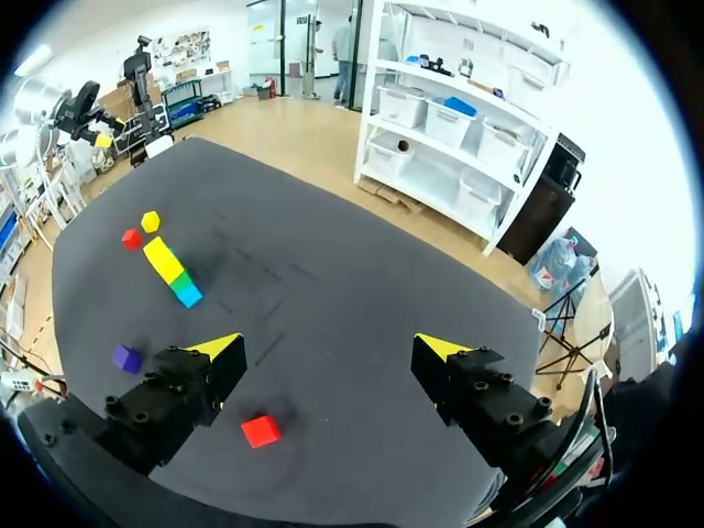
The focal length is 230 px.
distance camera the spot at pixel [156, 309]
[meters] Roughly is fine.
About 0.28 m.
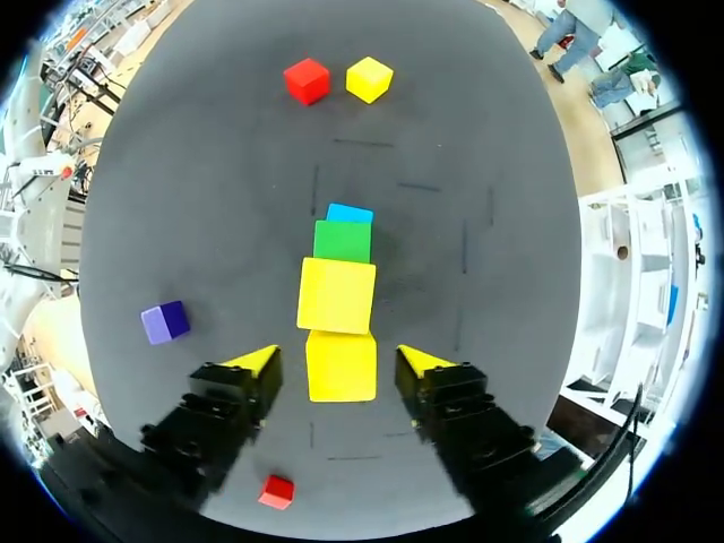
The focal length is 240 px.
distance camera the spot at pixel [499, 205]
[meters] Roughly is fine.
About 0.19 m.
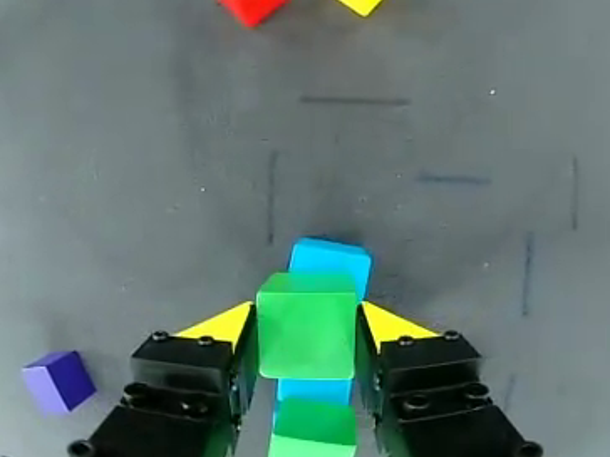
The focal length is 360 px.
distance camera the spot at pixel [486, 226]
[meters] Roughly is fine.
About 0.16 m.
